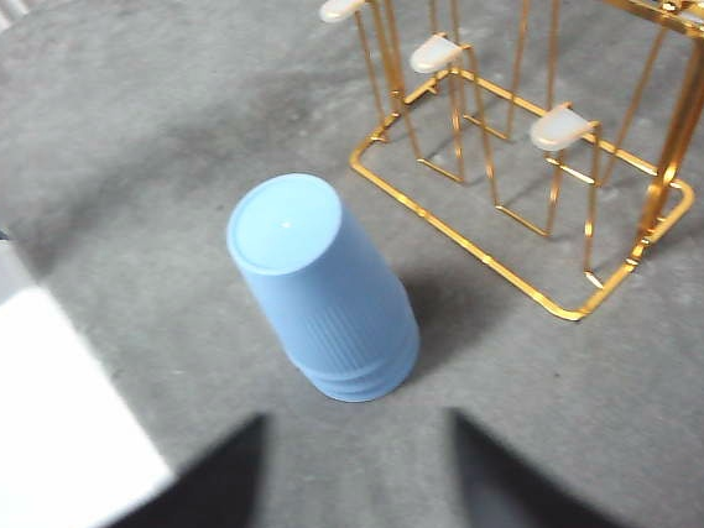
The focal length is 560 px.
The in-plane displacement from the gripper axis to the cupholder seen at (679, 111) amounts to 15.2 cm right and 5.7 cm up.
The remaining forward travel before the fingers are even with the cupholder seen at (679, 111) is 17.3 cm.
